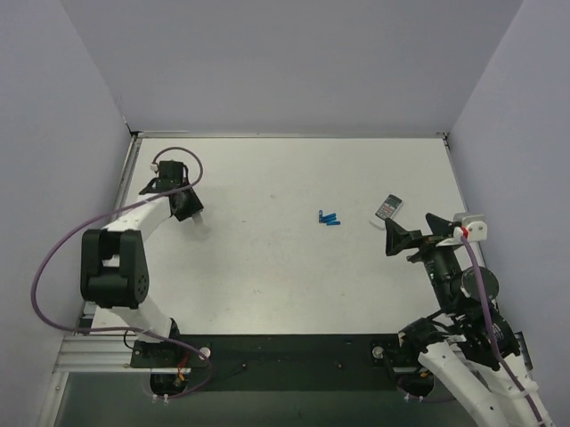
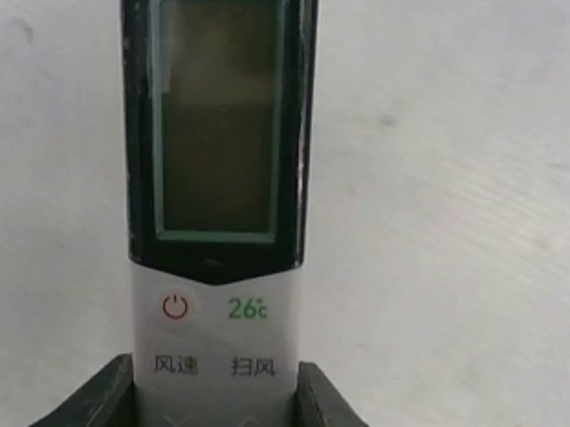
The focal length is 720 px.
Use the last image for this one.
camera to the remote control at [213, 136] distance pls 112 millimetres
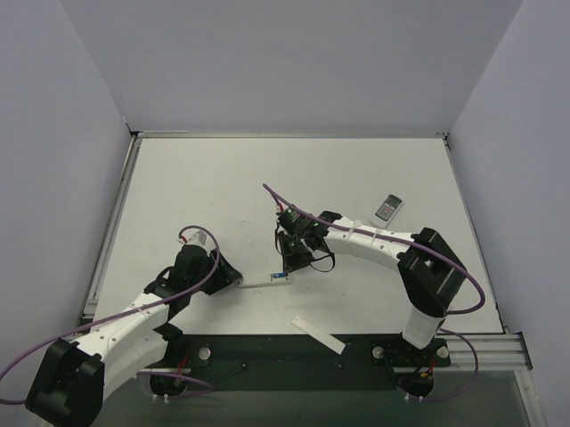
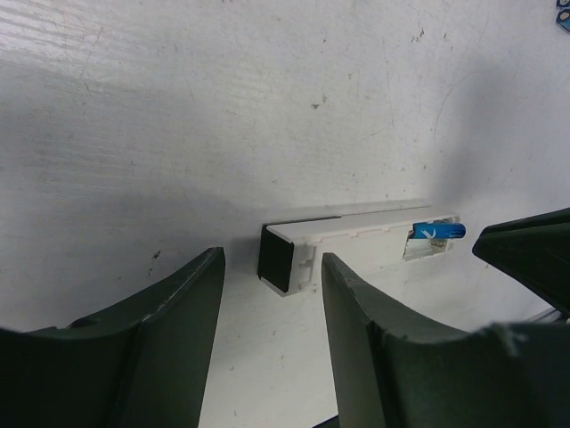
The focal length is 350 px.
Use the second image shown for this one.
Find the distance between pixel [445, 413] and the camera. 229 millimetres
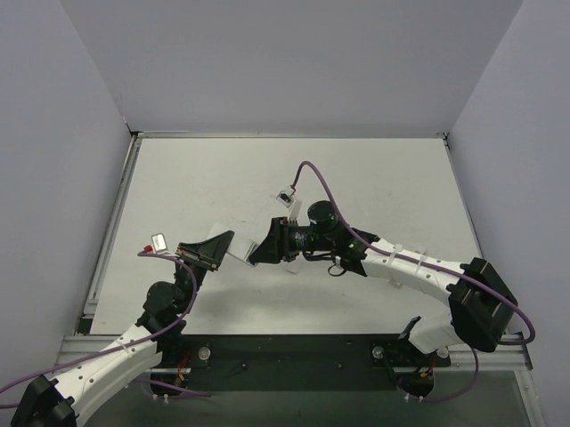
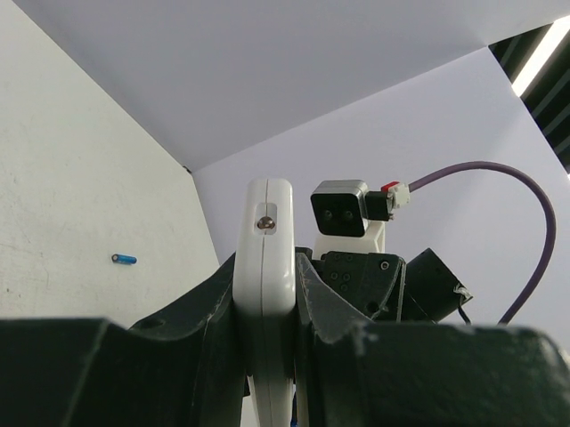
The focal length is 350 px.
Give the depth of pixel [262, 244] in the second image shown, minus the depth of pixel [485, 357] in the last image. 85 millimetres
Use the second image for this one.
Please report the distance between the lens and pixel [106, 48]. 174 millimetres
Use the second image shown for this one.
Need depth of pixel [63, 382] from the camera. 189 millimetres
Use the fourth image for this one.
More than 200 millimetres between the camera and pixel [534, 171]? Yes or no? yes
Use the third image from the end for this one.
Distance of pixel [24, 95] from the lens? 100 millimetres
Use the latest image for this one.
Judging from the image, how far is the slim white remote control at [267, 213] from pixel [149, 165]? 680 millimetres
